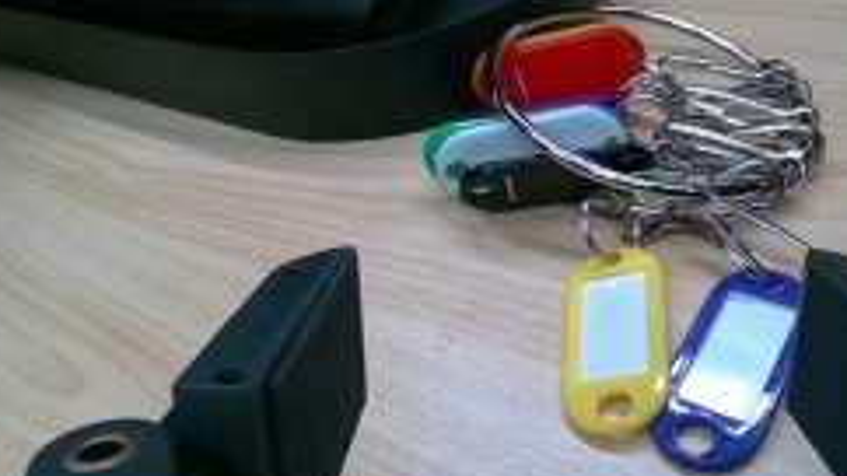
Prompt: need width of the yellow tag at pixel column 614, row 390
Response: I'd put it at 2.0 centimetres.

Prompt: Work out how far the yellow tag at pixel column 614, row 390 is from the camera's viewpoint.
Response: Depth: 14.7 centimetres.

